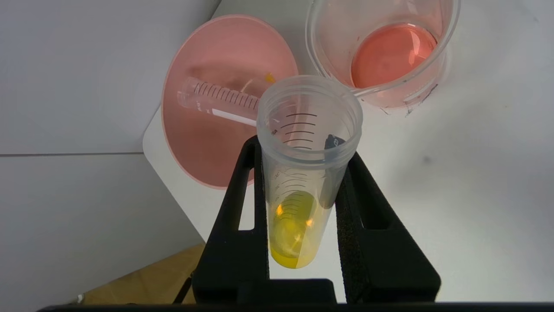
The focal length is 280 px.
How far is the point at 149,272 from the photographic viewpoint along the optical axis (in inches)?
64.61

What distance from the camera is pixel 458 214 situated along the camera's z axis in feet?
0.73

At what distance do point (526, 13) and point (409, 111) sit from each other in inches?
3.94

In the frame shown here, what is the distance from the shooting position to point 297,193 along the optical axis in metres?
0.10

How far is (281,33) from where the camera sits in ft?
0.97

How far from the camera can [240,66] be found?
11.59 inches

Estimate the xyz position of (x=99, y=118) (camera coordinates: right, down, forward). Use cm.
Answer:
(-20.9, -4.2, 33.2)

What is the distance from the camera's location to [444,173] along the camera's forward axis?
0.747ft

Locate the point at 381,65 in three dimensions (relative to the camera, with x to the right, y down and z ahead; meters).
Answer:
(0.095, -0.078, 0.247)

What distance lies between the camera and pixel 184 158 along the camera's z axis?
0.27 m

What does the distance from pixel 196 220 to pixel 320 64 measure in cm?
26.9

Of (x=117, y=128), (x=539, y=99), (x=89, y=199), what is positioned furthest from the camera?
(x=89, y=199)

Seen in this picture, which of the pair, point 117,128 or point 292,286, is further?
point 117,128

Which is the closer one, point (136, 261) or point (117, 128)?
point (117, 128)

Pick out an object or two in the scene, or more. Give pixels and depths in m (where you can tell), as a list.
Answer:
- yellow tube [299,173]: 0.094 m
- beaker [426,61]
- emptied graduated tube [217,102]: 0.266 m

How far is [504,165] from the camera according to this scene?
20.9 centimetres

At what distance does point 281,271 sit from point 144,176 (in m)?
0.30

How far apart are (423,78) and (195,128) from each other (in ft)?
0.72
